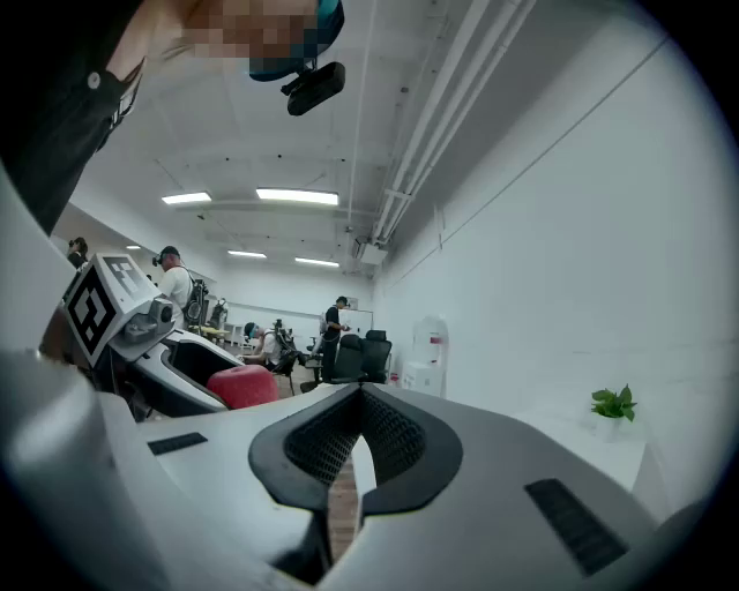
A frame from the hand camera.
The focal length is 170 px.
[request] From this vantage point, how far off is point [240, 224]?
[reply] 147.5 in.
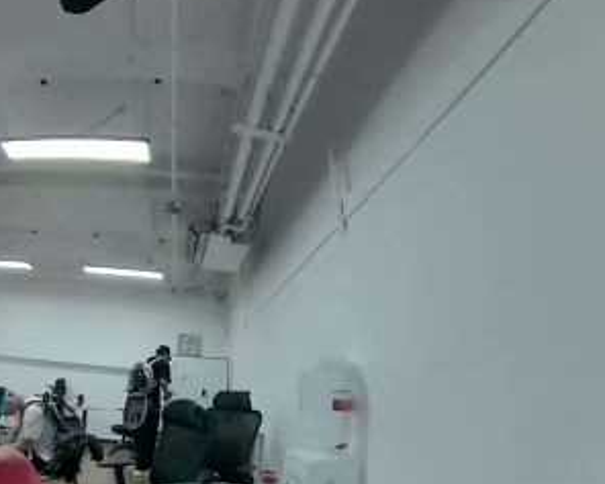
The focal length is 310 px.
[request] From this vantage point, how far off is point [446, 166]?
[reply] 48.4 in.
